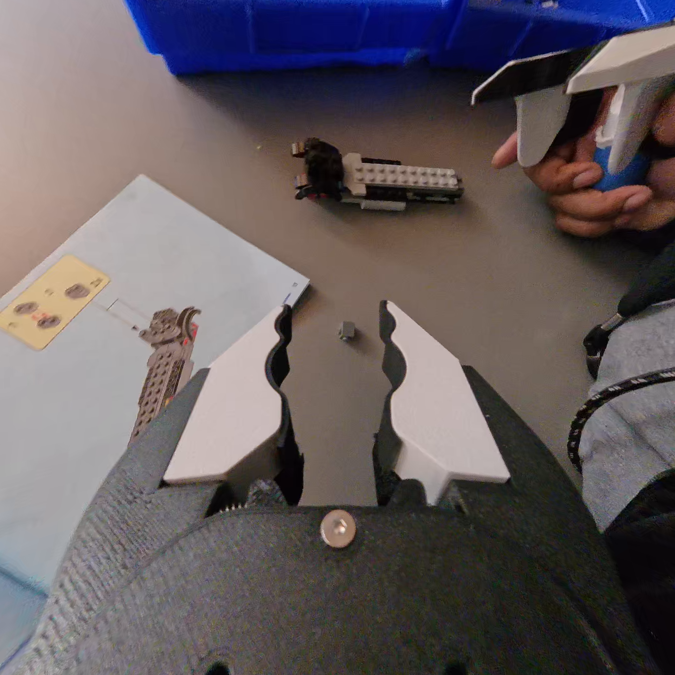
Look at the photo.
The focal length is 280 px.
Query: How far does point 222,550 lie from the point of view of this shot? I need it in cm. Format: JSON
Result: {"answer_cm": 4.8}
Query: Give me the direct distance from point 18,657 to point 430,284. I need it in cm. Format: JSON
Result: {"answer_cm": 26.4}
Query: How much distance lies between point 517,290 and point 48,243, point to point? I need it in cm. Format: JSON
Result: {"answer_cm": 31.2}
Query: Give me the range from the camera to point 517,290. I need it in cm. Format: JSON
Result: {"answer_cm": 22.2}
